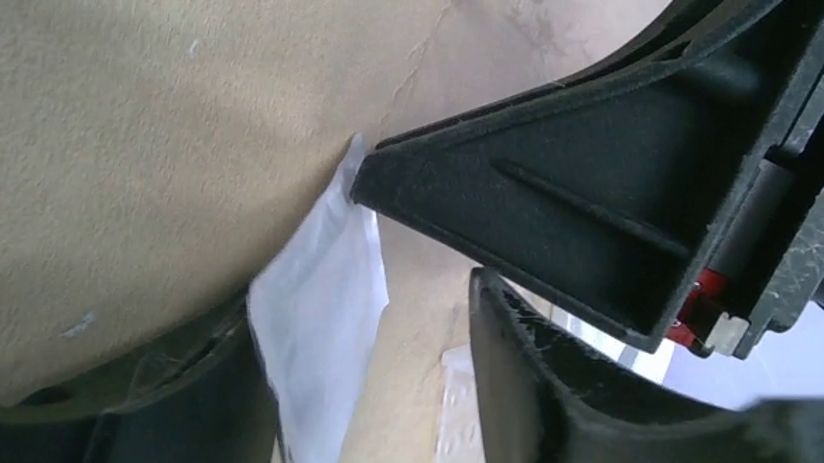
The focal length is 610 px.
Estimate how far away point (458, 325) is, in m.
0.241
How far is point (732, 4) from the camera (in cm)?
13.2
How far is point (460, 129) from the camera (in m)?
0.146
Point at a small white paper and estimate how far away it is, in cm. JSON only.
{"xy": [320, 295], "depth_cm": 16.1}
